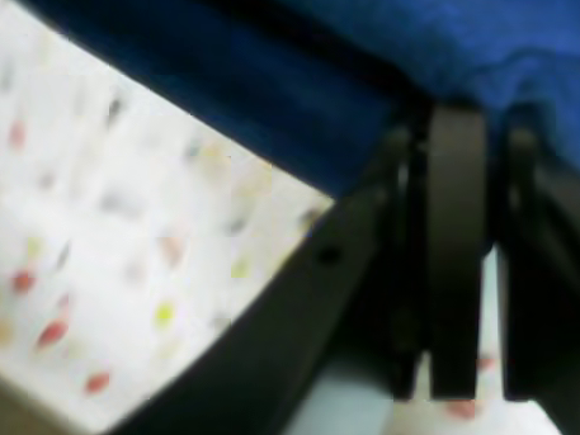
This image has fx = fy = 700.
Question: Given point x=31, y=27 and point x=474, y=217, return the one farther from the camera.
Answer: Seen from the camera, of point x=31, y=27 and point x=474, y=217 the further one is point x=31, y=27.

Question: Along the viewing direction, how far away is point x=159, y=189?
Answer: Judging by eye, point x=159, y=189 is 0.271 meters from the camera.

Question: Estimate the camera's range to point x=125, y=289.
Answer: Point x=125, y=289 is at a depth of 0.282 meters.

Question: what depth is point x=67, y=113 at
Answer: Seen from the camera, point x=67, y=113 lies at a depth of 0.281 meters.

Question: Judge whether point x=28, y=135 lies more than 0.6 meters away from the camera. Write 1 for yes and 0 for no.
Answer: 0

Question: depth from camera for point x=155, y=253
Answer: The range from the camera to point x=155, y=253 is 0.275 meters.

